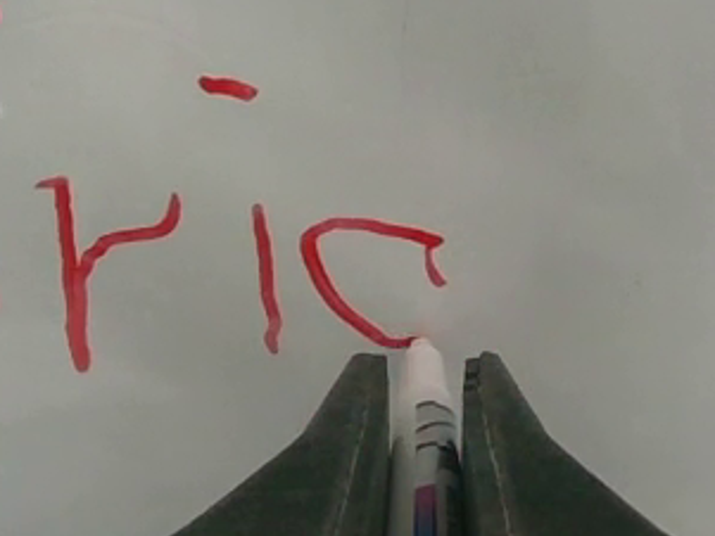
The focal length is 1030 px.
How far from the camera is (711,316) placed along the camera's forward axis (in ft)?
0.613

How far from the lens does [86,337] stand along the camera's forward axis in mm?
212

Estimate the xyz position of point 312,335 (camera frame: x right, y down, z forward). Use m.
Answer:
(-0.008, 0.013, 0.204)

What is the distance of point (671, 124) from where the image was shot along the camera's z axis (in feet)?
0.522

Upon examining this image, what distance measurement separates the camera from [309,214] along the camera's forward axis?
18.2 cm

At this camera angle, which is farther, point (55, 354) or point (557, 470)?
point (55, 354)

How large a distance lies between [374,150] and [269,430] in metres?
0.081

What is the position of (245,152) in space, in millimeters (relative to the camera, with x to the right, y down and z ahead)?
(-18, -19, 174)

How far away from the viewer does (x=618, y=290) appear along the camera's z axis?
0.185 metres

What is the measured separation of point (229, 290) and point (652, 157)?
0.270 ft

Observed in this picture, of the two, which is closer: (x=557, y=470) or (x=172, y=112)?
(x=557, y=470)

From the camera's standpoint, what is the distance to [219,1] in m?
0.154

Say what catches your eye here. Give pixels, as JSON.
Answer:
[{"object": "slim white marker", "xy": [424, 378]}]

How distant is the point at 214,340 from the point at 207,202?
0.118 feet

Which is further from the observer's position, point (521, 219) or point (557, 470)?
point (521, 219)

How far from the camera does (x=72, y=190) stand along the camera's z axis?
0.184 m

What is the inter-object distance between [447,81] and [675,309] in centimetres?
6.4

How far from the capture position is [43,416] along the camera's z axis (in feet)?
0.759
